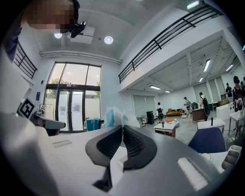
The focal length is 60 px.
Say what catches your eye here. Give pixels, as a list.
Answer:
- wrapper (114,116)

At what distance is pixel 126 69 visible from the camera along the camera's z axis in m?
3.518

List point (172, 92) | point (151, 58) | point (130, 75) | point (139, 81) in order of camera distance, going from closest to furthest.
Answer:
point (151, 58)
point (130, 75)
point (139, 81)
point (172, 92)

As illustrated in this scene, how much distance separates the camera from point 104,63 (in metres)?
3.791

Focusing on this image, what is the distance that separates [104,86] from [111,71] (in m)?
1.325

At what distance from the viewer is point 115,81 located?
12.780ft

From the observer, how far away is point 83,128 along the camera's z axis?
2649mm

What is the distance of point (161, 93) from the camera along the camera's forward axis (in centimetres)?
522.7

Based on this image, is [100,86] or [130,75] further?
[100,86]

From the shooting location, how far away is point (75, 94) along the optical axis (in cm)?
284.3

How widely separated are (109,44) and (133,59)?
2.348m

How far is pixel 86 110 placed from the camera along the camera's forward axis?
295.6 centimetres

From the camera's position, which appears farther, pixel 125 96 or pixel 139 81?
pixel 125 96

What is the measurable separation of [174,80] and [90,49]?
19.924 ft

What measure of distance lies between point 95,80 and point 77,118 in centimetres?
255.5

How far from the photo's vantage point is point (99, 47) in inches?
128.52

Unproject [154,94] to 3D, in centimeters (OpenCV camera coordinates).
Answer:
(326.3, -24.6, 572.0)

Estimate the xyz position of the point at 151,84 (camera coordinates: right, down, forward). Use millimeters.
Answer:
(1813, -821, 3485)
